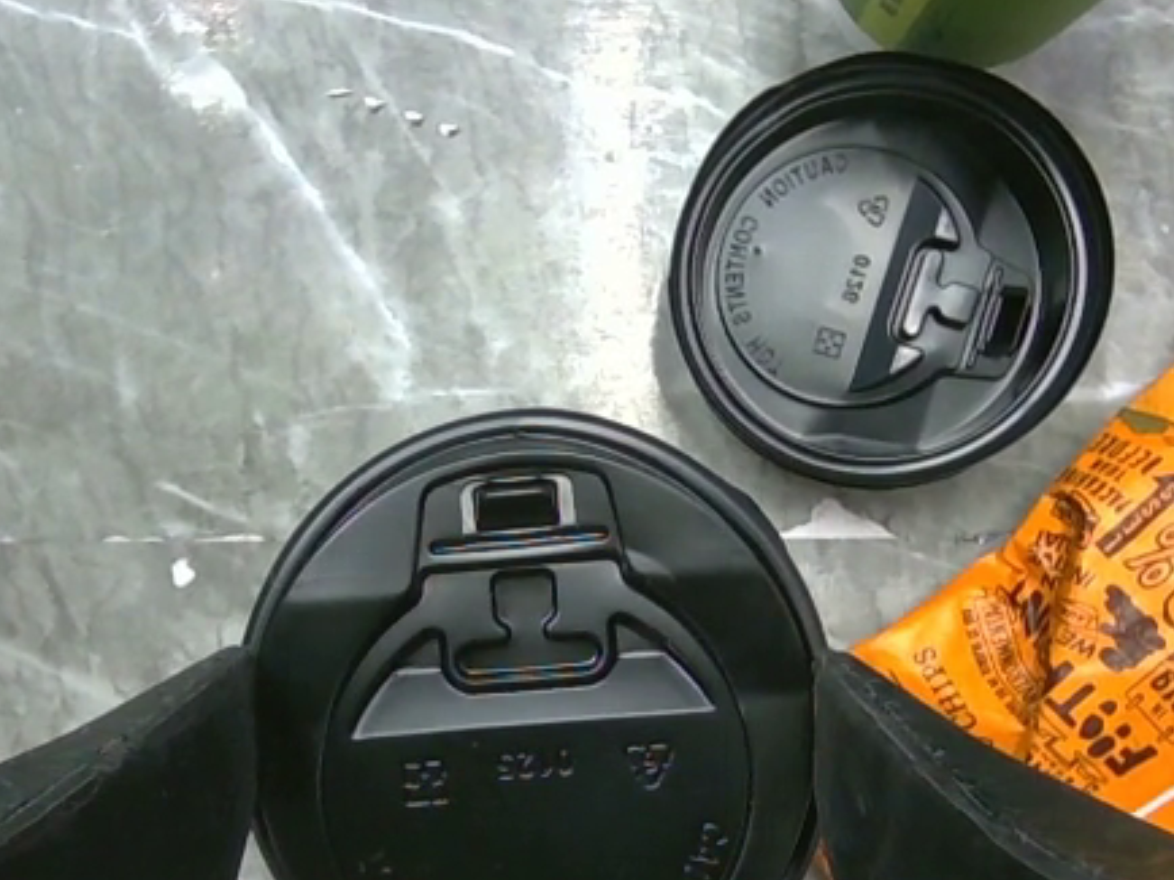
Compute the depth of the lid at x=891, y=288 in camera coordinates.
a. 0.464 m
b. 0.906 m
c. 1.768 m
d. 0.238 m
d.
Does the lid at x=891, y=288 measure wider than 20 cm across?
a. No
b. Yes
a.
